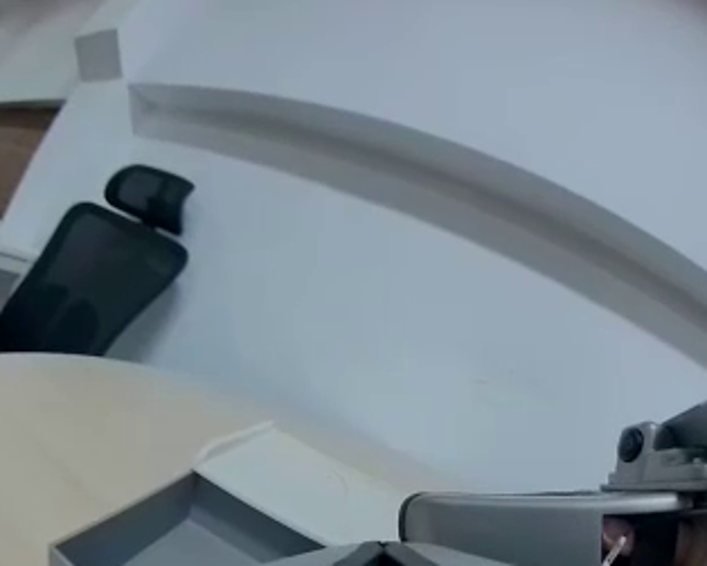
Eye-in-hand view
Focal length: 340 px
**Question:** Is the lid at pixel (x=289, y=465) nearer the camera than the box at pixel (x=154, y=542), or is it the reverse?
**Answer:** the box

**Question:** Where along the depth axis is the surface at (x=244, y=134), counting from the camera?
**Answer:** 1.193 metres

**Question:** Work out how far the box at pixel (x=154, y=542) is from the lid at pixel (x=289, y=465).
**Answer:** 0.133 metres

